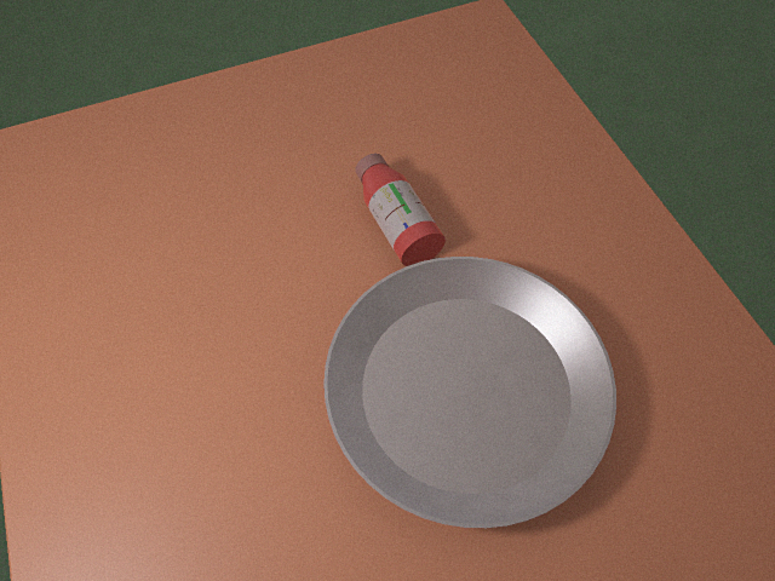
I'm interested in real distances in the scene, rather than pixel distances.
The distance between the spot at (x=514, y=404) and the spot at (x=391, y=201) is 0.203 m.
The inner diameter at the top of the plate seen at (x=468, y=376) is 0.218 m.
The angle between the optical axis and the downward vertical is 31°.
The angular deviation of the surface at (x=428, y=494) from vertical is 50°.
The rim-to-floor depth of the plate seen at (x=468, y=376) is 0.023 m.
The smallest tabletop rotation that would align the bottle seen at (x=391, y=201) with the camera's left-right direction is 64°.
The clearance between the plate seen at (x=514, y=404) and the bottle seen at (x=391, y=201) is 0.013 m.
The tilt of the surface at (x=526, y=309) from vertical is 50°.
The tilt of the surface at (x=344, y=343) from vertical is 46°.
